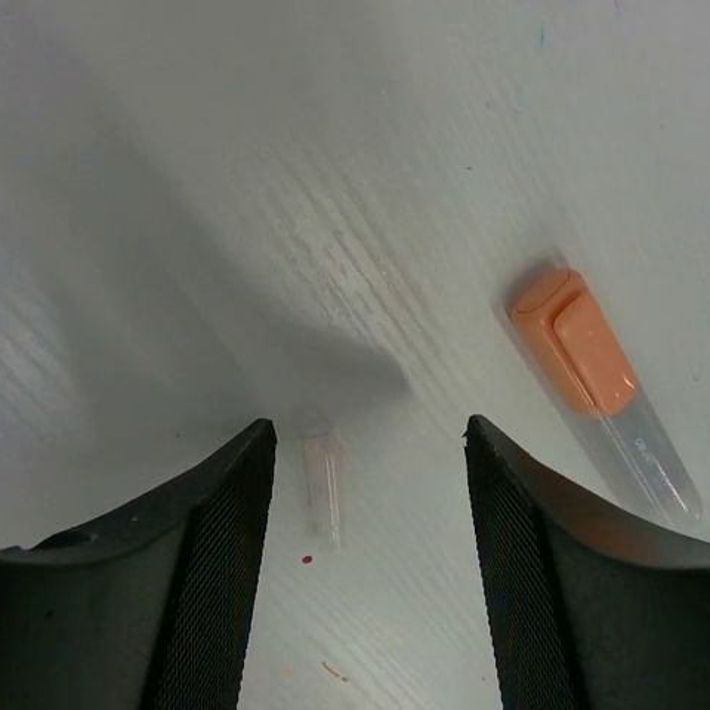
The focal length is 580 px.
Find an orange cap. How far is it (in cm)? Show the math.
Location: (559, 318)
Edges: (541, 366), (609, 327)
Size in pixels = sqrt((609 - 541)^2 + (366 - 327)^2) = 78 px
True size ≈ 2.2 cm
Depth = focal length * true size / size in pixels = 580 * 2.2 / 78 = 16.4 cm
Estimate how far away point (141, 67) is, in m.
0.119
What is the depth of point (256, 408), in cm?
15.0
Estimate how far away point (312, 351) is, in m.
0.151
